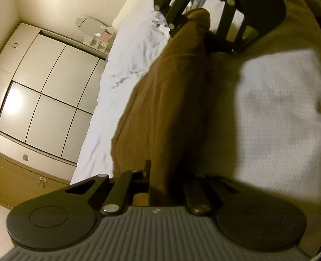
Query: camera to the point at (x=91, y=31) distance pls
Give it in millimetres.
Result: 1614 mm
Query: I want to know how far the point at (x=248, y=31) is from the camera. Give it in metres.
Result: 0.144 m
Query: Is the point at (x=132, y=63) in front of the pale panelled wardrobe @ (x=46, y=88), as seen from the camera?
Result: Yep
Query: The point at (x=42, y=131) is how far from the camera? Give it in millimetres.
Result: 1687 mm
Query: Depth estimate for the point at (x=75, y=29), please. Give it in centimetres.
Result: 157.9 cm
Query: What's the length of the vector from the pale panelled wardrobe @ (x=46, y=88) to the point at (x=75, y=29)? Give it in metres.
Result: 0.936 m
